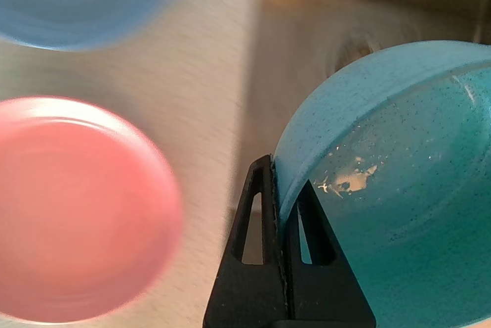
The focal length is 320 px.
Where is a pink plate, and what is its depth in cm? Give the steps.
Pixel: (54, 208)
Opposite edges: (53, 97), (53, 322)
Size in pixels = 322 - 97 = 225 px
Actual size ≈ 20.0 cm
Depth = focal length * actual size / size in pixels = 320 * 20.0 / 225 = 28.4 cm
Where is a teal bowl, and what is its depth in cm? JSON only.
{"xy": [418, 140], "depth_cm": 14.4}
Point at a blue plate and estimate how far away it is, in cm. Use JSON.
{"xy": [64, 25], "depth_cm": 25.1}
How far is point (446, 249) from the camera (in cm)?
14.5
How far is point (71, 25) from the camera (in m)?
0.252
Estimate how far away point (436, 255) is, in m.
0.146
